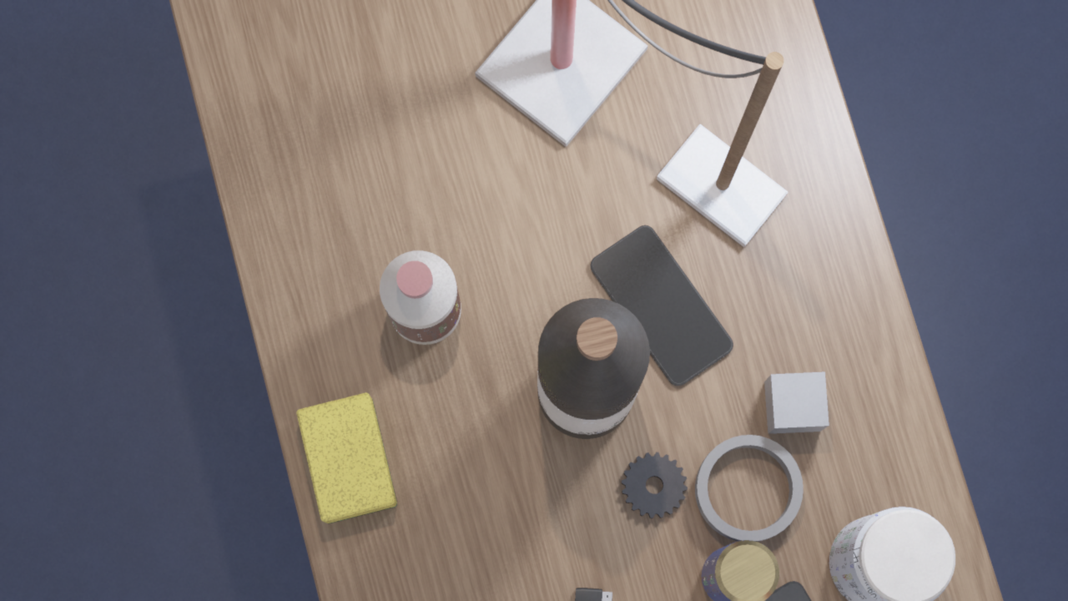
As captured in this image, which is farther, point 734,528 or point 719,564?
point 734,528

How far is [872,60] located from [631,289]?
103.7 cm

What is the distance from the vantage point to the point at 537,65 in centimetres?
168.8

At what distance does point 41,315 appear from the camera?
98.30 inches

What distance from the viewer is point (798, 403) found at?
159.8cm

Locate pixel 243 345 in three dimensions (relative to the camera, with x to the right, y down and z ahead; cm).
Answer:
(-40.0, 6.1, 248.9)

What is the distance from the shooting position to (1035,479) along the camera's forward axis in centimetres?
245.5

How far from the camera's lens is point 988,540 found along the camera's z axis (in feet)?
8.009

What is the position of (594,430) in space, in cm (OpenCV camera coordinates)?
(5.2, 11.2, 157.0)

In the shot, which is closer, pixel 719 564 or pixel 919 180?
pixel 719 564

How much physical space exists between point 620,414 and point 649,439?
129 millimetres

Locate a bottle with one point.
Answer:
[420, 297]

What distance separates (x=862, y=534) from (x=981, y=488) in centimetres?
102.0

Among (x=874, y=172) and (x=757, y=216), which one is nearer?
(x=757, y=216)

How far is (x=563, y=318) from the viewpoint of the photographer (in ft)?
4.613

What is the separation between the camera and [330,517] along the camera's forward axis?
159.1 centimetres

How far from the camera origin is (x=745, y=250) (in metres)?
1.672

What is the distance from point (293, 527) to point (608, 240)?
93.9 centimetres
